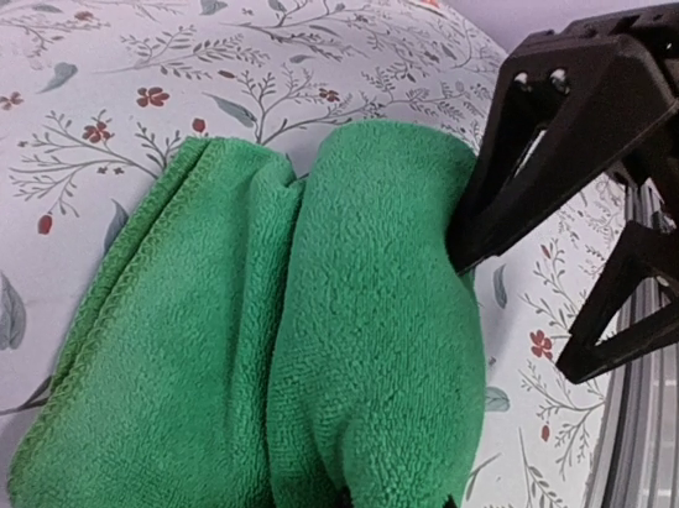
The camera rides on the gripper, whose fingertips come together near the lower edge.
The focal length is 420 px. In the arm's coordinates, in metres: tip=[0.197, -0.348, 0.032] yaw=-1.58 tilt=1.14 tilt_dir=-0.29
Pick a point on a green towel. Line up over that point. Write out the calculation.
Green towel: pixel (229, 392)
Going straight down, the gripper lands at: (394, 504)
Error right in the picture: about -0.040 m
Error up in the picture: about 0.028 m
Picture right, in the arm's axes = (cos(yaw), sin(yaw)) = (cos(-1.58), sin(-1.58)) = (-0.009, -1.000)
Picture up, in the arm's axes = (-sin(yaw), cos(yaw)) = (1.000, -0.009)
Move = error right * picture right + error up * picture up = -0.040 * (-0.009, -1.000) + 0.028 * (1.000, -0.009) = (0.028, 0.040) m
Goal = tip + move = (0.197, -0.348) + (0.028, 0.040) = (0.225, -0.308) m
Distance to move = sqrt(0.028^2 + 0.040^2) = 0.049 m
Already lined up (within 0.02 m)? 0.049 >= 0.02, so no
